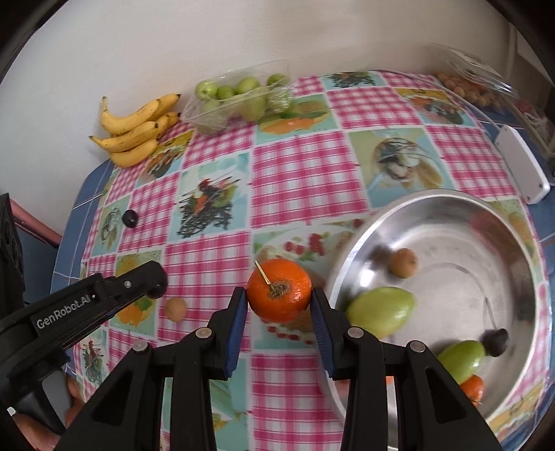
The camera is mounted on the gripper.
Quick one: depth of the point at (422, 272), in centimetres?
about 15.8 cm

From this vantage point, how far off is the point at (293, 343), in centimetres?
about 16.9 cm

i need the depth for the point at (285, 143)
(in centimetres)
about 26.0 cm

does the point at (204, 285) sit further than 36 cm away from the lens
no

